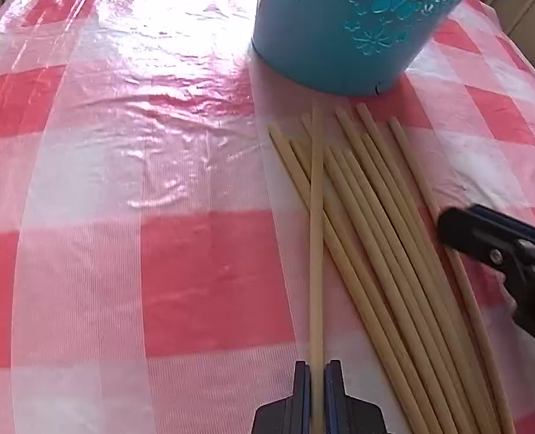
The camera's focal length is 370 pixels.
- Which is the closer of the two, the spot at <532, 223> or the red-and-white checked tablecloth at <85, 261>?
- the red-and-white checked tablecloth at <85, 261>
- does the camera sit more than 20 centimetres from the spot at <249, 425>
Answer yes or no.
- no
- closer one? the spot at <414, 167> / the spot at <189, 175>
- the spot at <189, 175>
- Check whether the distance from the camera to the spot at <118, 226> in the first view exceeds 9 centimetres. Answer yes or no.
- yes
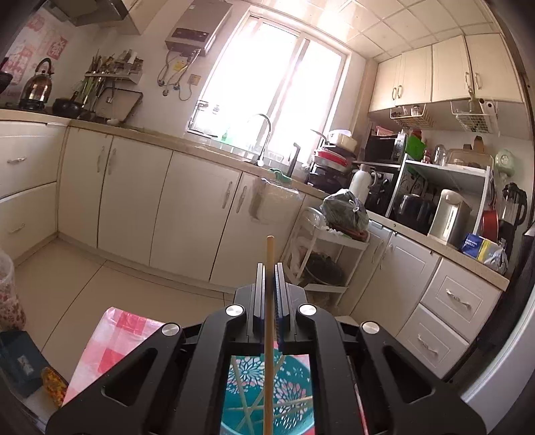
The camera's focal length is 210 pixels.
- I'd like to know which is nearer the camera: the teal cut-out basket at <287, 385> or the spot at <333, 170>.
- the teal cut-out basket at <287, 385>
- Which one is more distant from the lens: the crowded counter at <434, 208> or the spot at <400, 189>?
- the spot at <400, 189>
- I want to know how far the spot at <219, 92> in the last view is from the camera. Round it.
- ~138 centimetres
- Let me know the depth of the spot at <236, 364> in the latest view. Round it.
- ~20 centimetres
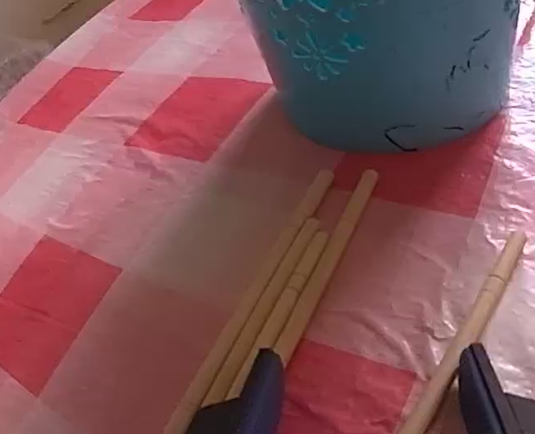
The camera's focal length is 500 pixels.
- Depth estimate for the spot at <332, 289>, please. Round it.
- ~15 centimetres
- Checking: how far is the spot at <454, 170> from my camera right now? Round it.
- ~17 centimetres
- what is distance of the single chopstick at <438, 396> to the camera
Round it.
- ~12 centimetres
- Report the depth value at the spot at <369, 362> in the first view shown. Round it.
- ~13 centimetres
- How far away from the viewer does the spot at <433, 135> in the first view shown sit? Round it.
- ~20 centimetres
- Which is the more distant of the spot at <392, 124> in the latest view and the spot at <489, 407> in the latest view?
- the spot at <392, 124> in the latest view
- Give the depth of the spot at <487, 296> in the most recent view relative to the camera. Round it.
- ~13 centimetres
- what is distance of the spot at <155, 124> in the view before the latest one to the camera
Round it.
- ~128 centimetres
